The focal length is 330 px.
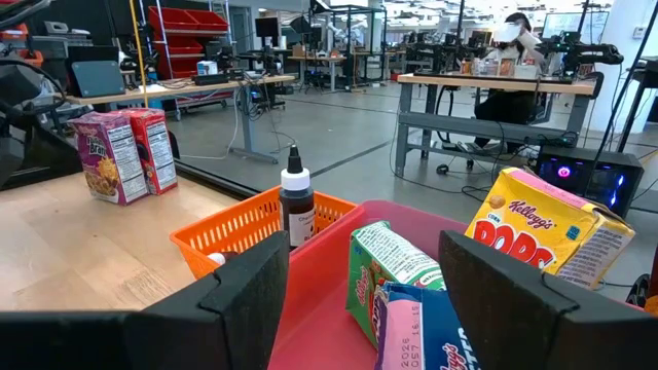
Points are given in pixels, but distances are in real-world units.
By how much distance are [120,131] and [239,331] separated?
462 mm

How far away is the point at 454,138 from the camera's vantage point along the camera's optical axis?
3032 millimetres

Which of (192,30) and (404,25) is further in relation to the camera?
(404,25)

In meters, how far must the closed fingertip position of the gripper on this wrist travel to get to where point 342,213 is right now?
0.245

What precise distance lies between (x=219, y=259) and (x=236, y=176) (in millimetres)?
2635

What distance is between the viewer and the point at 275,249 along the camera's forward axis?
0.293ft

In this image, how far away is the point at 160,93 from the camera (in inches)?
83.46

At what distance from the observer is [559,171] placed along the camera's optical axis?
6.355 feet

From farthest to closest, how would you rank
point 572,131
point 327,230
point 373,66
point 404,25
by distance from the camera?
point 373,66 → point 404,25 → point 572,131 → point 327,230

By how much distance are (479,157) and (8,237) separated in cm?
271.1

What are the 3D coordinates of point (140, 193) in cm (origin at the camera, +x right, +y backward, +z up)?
(-27.4, -47.7, -0.9)

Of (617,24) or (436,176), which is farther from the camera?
(617,24)

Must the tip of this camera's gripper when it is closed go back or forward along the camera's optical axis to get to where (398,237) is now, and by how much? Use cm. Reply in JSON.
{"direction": "forward", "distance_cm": 12.4}

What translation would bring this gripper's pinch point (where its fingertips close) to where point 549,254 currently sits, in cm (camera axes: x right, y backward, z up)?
(11.9, -8.6, -2.1)

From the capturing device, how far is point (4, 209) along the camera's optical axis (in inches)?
18.05

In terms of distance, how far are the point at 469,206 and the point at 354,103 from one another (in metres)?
3.716

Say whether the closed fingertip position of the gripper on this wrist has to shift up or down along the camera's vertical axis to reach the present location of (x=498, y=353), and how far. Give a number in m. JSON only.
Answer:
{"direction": "down", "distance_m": 0.019}

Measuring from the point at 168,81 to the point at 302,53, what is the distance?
3.871m

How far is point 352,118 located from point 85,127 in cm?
447.6

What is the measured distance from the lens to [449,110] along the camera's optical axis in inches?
119.99

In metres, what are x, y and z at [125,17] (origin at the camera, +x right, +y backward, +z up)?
(-2.610, -4.198, 2.162)

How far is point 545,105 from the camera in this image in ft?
8.346

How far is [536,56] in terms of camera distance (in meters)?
2.429

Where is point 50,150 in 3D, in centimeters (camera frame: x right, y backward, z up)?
(-35.9, -42.3, 4.7)

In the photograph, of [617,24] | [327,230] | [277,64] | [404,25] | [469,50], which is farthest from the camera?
[404,25]

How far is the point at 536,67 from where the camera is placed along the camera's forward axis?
231.6 centimetres

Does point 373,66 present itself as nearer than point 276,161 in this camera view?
No
